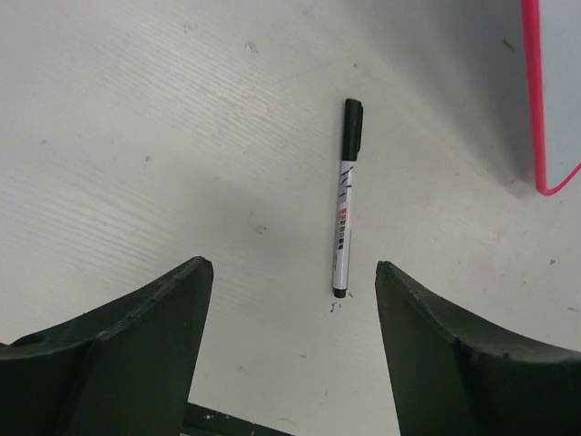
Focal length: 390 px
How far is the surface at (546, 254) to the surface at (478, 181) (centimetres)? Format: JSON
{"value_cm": 9.8}
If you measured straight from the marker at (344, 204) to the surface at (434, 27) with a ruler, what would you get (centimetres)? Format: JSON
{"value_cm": 14.2}
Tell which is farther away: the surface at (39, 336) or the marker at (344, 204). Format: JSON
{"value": "marker at (344, 204)"}
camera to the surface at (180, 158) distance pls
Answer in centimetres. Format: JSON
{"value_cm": 25.9}
